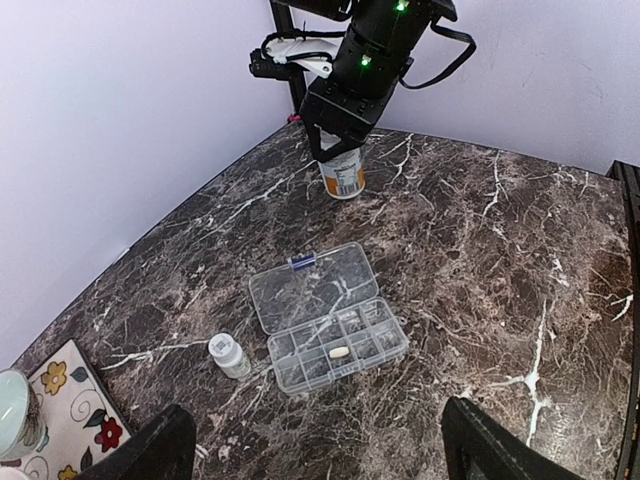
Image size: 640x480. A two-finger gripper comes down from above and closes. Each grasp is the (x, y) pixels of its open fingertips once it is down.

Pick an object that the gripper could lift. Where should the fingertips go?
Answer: [[341, 361], [345, 389]]

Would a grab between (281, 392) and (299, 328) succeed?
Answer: No

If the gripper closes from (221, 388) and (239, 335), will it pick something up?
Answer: Yes

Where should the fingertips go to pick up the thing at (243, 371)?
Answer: [[214, 375], [253, 346]]

